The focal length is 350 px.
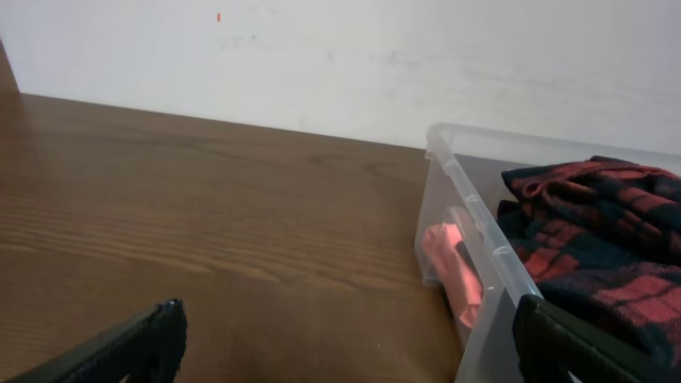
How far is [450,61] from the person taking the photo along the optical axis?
1.767ft

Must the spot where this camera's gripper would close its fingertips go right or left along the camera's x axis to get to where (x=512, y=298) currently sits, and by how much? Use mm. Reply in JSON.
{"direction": "right", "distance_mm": 80}

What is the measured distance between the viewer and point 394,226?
409 millimetres

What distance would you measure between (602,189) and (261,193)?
1.118 feet

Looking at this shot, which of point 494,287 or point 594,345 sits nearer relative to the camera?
point 594,345

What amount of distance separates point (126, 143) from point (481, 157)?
1.531 feet

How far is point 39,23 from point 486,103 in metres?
0.713

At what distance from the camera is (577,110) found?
57.4cm

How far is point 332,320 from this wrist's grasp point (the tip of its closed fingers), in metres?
0.205

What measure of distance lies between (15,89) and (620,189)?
32.73 inches

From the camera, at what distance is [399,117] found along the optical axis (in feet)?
1.927

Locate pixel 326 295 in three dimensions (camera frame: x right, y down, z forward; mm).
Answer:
(-15, 92, 309)

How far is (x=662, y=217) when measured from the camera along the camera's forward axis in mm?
199

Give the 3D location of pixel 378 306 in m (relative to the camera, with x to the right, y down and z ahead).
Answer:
(0.031, 0.101, 0.305)

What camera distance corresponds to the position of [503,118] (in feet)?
1.916

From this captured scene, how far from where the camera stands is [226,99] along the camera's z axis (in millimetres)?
578

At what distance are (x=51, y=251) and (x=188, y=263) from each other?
119mm

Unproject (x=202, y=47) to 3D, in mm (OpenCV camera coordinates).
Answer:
(-220, -227, 536)

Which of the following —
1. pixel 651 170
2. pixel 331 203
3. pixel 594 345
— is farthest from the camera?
pixel 331 203

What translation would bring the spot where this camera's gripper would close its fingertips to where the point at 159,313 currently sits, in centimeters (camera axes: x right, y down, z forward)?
(-4.5, -0.3, -0.9)

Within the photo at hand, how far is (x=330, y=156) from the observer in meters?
0.537

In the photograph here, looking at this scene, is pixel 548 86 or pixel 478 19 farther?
pixel 548 86

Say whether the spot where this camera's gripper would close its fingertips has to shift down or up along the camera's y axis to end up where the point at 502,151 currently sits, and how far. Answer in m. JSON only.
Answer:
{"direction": "up", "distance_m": 0.074}

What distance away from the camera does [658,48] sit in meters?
0.523

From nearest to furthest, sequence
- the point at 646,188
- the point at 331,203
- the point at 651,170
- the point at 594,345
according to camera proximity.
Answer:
the point at 594,345 < the point at 646,188 < the point at 651,170 < the point at 331,203

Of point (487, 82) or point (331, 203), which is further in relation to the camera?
point (487, 82)

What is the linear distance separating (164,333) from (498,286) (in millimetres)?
159
